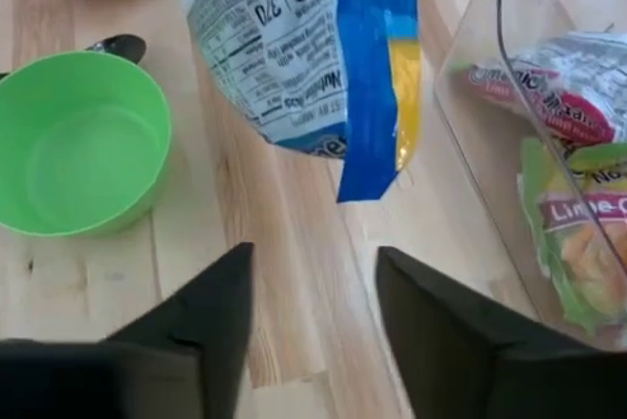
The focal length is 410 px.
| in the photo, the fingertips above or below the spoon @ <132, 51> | below |
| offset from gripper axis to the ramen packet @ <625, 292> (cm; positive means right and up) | 15.9, -6.2 |
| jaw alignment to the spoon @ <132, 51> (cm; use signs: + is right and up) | -11.0, 4.5 |
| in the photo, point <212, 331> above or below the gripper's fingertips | below |
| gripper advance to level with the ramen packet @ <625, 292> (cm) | 7.5 |
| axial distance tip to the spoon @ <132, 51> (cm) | 19.9 |
